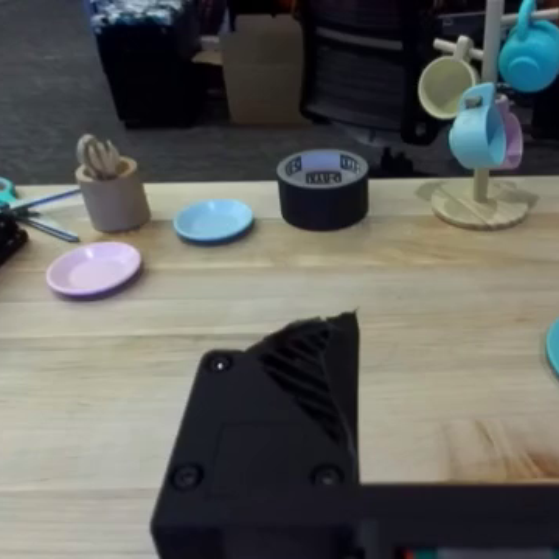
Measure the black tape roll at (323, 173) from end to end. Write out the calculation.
True span ≈ 8.7 cm
Opposite edges: (280, 190), (367, 190)
Apparent span = 367 − 280 = 87 px
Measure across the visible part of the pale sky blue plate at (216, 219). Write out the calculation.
True span ≈ 7.9 cm
Opposite edges: (174, 221), (252, 221)
Apparent span = 252 − 174 = 78 px
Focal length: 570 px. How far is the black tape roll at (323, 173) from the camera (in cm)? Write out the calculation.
Distance = focal length × true span / apparent span = 570 × 8.7 / 87 = 57.0 cm
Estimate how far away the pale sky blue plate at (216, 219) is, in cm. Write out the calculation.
Distance = focal length × true span / apparent span = 570 × 7.9 / 78 = 57.7 cm
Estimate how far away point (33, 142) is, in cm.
266.2
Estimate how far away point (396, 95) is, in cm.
150.9
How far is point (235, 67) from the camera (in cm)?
260.6
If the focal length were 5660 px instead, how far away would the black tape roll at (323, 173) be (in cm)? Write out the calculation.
Distance = focal length × true span / apparent span = 5660 × 8.7 / 87 = 566.0 cm
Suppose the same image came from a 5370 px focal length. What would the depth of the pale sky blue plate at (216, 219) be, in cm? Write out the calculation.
Distance = focal length × true span / apparent span = 5370 × 7.9 / 78 = 543.9 cm
